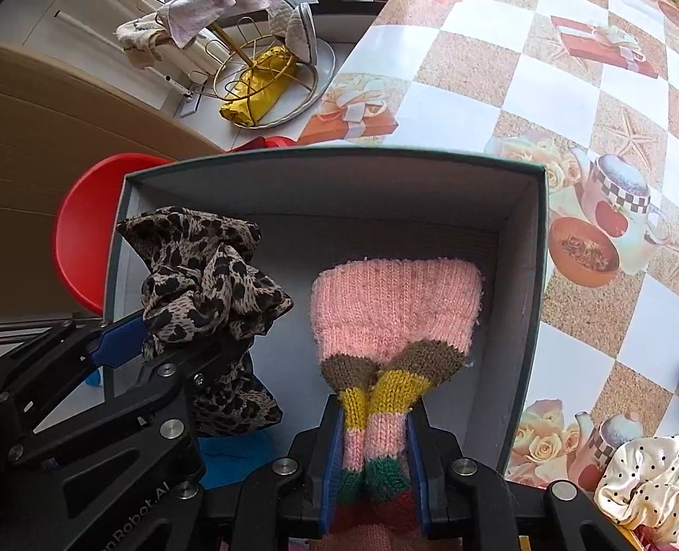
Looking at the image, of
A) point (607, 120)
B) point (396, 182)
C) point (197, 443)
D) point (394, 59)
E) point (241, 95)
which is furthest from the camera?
point (241, 95)

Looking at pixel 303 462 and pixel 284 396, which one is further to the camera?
pixel 284 396

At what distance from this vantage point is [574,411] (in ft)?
0.499

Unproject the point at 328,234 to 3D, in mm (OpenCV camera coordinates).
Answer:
(-7, -27, 213)

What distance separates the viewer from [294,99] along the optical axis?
895 millimetres

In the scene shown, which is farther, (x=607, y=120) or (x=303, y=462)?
(x=607, y=120)

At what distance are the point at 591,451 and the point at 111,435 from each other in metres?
0.252

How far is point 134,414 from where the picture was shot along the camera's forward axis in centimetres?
7.5

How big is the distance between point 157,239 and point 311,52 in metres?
0.884

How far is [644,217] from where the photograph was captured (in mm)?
145

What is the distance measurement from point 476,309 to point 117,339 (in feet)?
0.502

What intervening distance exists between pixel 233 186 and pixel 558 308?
199 mm

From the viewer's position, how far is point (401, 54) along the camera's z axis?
211 millimetres

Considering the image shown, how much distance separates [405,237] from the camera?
0.645ft

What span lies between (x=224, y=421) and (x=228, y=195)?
124 millimetres

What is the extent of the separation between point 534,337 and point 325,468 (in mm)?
72

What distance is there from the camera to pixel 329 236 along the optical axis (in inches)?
8.38

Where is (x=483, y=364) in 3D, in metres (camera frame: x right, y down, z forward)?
(0.085, 0.051, 0.174)

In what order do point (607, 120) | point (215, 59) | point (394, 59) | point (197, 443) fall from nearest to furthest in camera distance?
point (197, 443) < point (607, 120) < point (394, 59) < point (215, 59)

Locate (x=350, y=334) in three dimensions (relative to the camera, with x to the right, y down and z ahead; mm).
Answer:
(4, 24, 130)

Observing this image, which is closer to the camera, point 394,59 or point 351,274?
point 351,274

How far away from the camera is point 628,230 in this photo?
0.150 meters

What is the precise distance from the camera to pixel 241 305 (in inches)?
4.29
